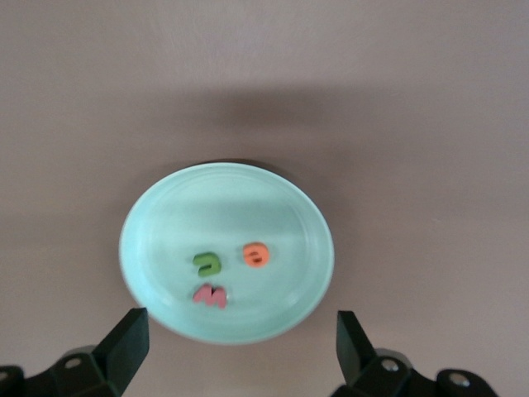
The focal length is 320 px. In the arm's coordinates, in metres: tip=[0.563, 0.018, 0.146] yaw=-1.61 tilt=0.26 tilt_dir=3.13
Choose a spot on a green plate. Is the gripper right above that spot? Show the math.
Green plate: at (165, 207)
Spot straight below the gripper: (251, 207)
Gap right in the picture ≈ -0.079 m
Gap up in the picture ≈ 0.003 m
Picture right, in the arm's axes = (cos(yaw), sin(yaw)) = (cos(-1.61), sin(-1.61)) = (-0.039, -0.999)
Picture up, in the arm's axes = (-sin(yaw), cos(yaw)) = (0.999, -0.039)
Move = gap right * picture right + gap up * picture up = -0.079 * (-0.039, -0.999) + 0.003 * (0.999, -0.039) = (0.006, 0.079) m
New position = tip + move = (0.563, 0.018) + (0.006, 0.079) = (0.569, 0.097) m
Distance to move = sqrt(0.006^2 + 0.079^2) = 0.079 m
Lined up (within 0.02 m)? 0.079 >= 0.02, so no
